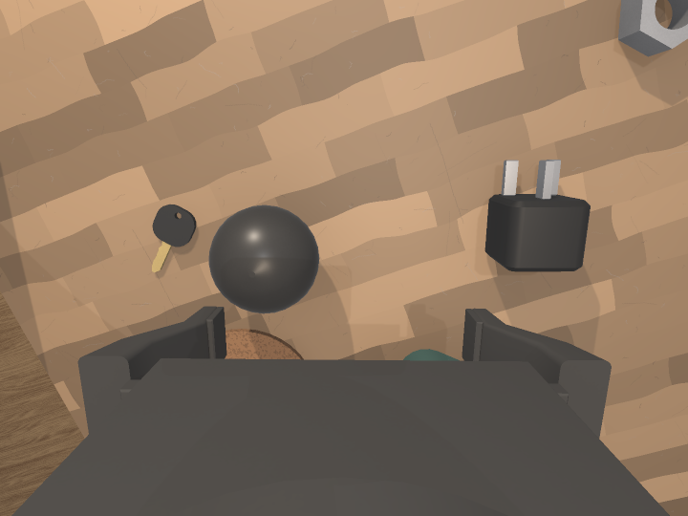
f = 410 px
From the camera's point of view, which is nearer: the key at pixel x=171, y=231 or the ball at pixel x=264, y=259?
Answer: the ball
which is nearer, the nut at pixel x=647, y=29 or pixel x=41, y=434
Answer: the nut at pixel x=647, y=29
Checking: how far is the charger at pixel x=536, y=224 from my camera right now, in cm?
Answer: 19.4 cm
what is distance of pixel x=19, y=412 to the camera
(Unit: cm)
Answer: 113.3 cm
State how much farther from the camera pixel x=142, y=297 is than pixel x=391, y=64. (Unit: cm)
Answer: 3.7 cm
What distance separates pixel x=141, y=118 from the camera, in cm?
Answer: 22.7 cm
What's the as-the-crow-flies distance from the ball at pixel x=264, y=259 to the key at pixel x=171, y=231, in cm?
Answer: 8.4 cm
